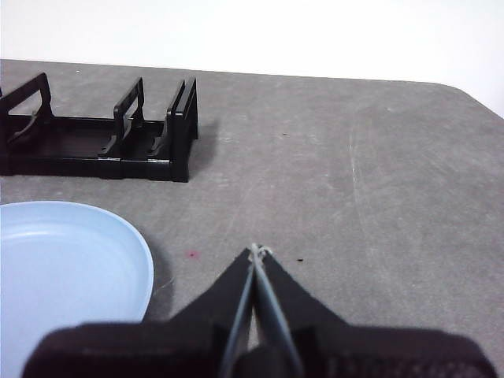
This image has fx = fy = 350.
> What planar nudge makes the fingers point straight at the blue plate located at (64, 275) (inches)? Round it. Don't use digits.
six inches left / three inches down
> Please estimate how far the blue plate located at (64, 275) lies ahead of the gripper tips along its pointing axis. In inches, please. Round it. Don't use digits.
four inches
